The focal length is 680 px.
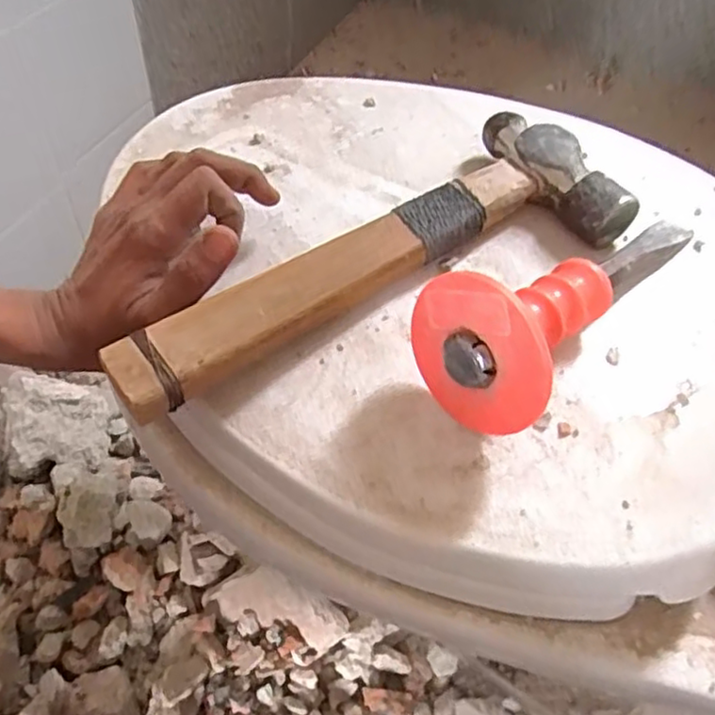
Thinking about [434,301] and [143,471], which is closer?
[434,301]

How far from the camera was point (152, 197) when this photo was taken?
0.35m

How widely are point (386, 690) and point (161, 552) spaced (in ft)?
0.84

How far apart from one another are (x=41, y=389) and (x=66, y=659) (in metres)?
0.27

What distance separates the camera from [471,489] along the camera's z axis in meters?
0.32

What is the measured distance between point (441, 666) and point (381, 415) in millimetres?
380

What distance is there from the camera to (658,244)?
1.277 ft

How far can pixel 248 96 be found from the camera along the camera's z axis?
49.1 cm

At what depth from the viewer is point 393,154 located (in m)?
0.45

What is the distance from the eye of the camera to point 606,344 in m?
0.36

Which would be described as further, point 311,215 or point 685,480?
point 311,215

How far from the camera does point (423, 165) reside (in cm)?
43.6

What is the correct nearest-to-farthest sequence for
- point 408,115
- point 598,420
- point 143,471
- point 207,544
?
point 598,420
point 408,115
point 207,544
point 143,471

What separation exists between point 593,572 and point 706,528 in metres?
0.05

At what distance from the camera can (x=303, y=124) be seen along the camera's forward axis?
18.35 inches

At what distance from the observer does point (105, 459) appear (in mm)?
722

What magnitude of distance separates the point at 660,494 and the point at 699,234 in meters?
0.19

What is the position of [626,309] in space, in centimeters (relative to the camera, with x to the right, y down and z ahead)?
(14.6, -2.6, 37.5)

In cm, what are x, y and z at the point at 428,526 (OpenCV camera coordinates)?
(3.2, 7.7, 30.9)

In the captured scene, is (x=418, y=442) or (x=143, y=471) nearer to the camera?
(x=418, y=442)

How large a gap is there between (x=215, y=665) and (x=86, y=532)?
18.7 cm

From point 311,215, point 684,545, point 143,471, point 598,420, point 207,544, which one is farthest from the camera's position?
point 143,471

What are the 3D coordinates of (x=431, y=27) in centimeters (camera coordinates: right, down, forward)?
(14.7, -65.5, 136.3)
